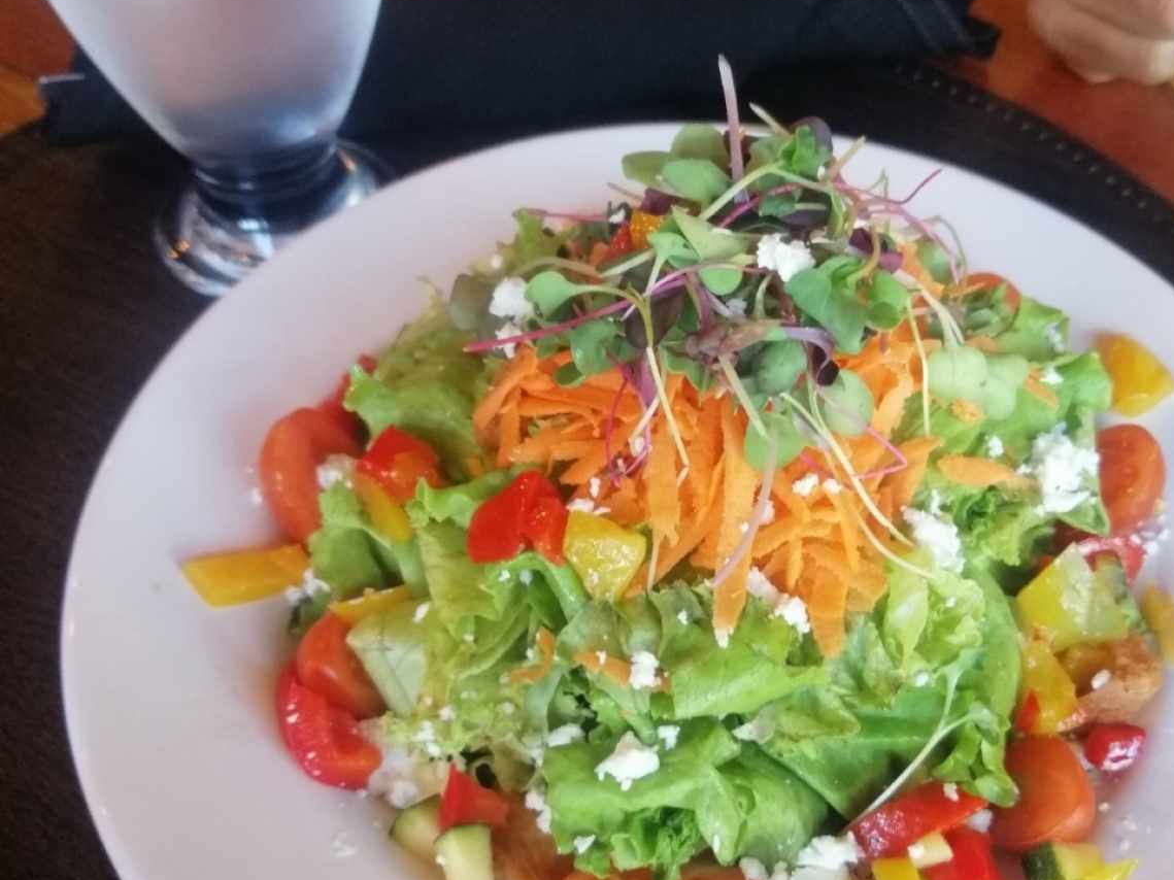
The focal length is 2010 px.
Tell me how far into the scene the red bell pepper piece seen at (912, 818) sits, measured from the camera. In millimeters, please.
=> Around 402 millimeters.
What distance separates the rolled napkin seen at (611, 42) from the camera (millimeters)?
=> Around 560 millimeters.
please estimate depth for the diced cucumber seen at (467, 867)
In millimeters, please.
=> I'd say 386 millimeters.
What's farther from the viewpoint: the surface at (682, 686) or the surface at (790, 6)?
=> The surface at (790, 6), I'd say.
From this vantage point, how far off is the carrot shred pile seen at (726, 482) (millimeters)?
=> Roughly 393 millimeters from the viewpoint.
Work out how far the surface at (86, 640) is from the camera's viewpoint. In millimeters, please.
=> Roughly 400 millimeters from the viewpoint.
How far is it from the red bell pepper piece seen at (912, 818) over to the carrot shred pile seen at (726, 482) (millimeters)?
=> Around 78 millimeters, point to point.
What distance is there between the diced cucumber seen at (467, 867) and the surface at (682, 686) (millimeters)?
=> My estimate is 54 millimeters.
